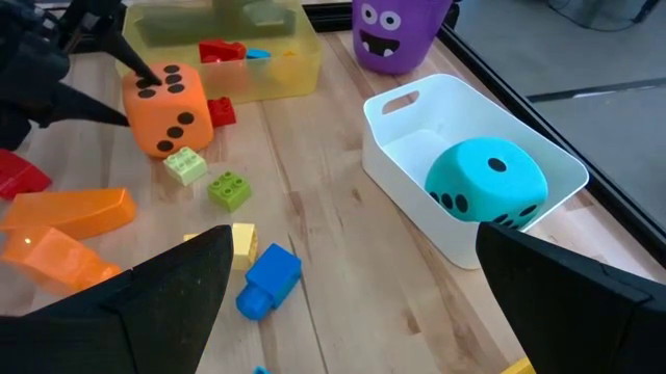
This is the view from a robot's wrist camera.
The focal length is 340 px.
Input: In this shot, which object is closer to the gripper's fingertips, the teal die near (486, 185) or the orange die near (168, 107)?
Output: The teal die.
Input: If the robot picked up the white tray near (452, 115) and carried it to the teal die near (486, 185), would that object end up farther from the camera or closer to it than where it started?
Output: Closer.
Input: Quick question: does the white tray near (452, 115) need to move left to line up with the motionless gripper? Answer yes or no.
Output: Yes.
